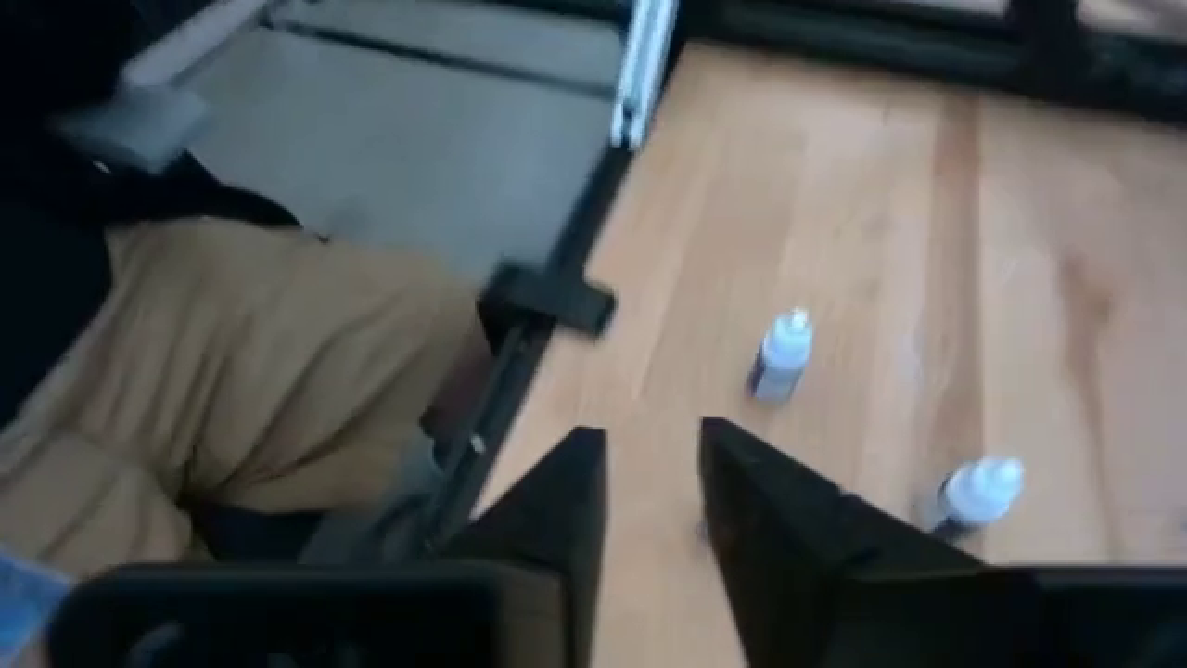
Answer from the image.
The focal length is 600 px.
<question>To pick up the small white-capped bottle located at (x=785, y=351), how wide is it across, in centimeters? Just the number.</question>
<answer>1.7</answer>
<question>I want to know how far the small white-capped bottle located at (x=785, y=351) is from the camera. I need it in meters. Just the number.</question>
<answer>0.227</answer>
